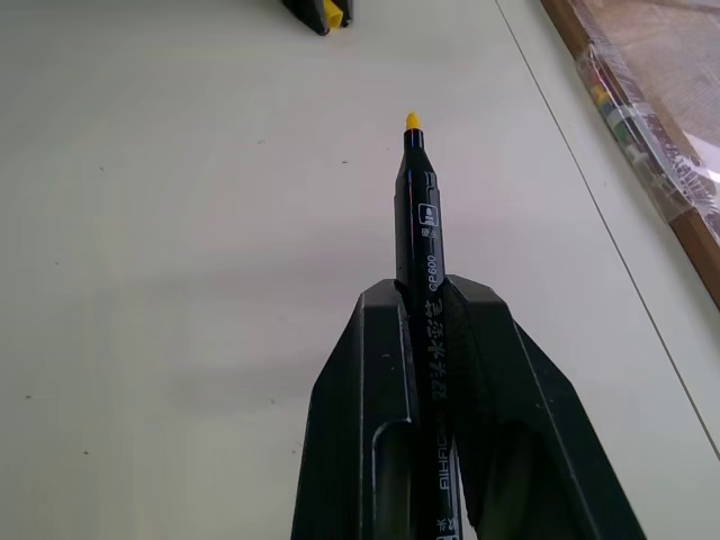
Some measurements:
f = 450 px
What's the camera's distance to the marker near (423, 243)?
approx. 97 mm

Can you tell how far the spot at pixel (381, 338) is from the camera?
approx. 70 mm

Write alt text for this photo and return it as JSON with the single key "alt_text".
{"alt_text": "A black robotic gripper holding a black marker with a yellow tip above a white surface, with a wood-edged item in clear plastic at the right."}

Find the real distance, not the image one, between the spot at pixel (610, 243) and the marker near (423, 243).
approx. 187 mm

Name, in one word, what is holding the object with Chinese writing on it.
Gripper

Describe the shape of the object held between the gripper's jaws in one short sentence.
It is long, thin and cylindrical, narrowing towards the tip.

